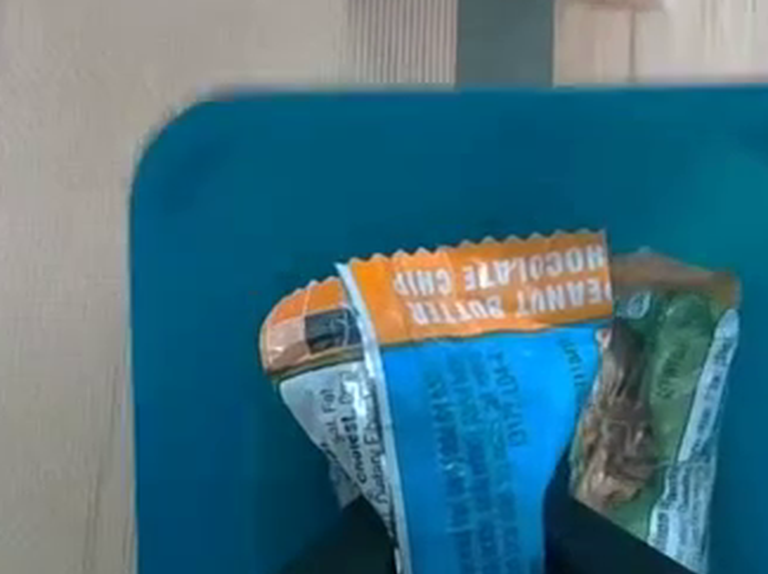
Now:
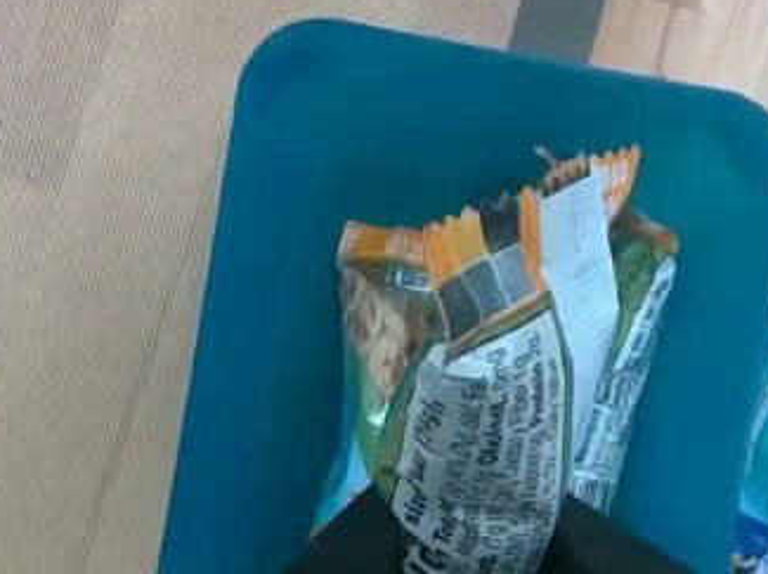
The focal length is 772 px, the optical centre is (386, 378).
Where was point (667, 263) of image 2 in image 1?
[729, 317]
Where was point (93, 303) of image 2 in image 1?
[3, 513]
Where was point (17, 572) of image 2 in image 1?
out of view
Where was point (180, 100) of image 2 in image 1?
[70, 238]
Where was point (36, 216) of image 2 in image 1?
out of view
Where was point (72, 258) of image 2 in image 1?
out of view
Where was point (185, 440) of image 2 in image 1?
out of view
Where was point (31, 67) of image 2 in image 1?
out of view
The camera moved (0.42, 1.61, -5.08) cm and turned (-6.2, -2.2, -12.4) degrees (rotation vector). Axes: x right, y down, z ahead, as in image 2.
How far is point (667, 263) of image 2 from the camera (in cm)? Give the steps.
Match in image 1: (729, 317)
Lens distortion: small
With the camera's turn undone = (729, 317) rotated by (6.2, 2.2, 12.4) degrees = (783, 312)
Shift in x = 783 − 667 = 116 px
Pixels from centre = 783 − 386 = 397 px
Depth = (focal length × move right − pixels from centre × move ahead) ÷ shift = (772 × 0.42 − 397 × (-5.08)) ÷ 116 = (324.24 − (-2016.76)) ÷ 116 = 2341 ÷ 116 = 20.2 cm
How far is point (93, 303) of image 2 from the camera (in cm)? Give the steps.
Match in image 1: (3, 513)
Lens distortion: small
With the camera's turn undone = (3, 513) rotated by (6.2, 2.2, 12.4) degrees = (31, 347)
Shift in x = 31 − 93 = -62 px
Pixels from centre = 31 − 386 = -355 px
Depth = (focal length × move right − pixels from centre × move ahead) ÷ shift = (772 × 0.42 − (-355) × (-5.08)) ÷ (-62) = (324.24 − 1803.4) ÷ (-62) = -1479.16 ÷ (-62) = 23.9 cm
